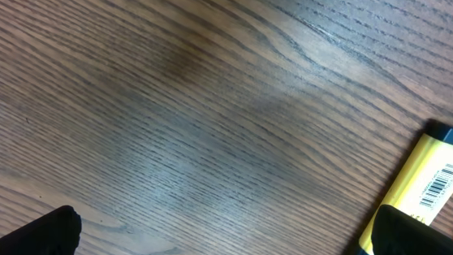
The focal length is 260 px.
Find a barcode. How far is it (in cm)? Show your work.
Position in the image: (443, 177)
Edge pixels: (425, 205), (452, 165)
Span in pixels = √((452 - 425)² + (205 - 165)²) = 48 px
Physical span ≈ 2.5 cm
Distance from the camera = focal length · physical span / span in pixels = 260 · 2.5 / 48 = 13.5 cm
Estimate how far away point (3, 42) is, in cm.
14.5
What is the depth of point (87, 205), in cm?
18.0
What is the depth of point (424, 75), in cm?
13.0
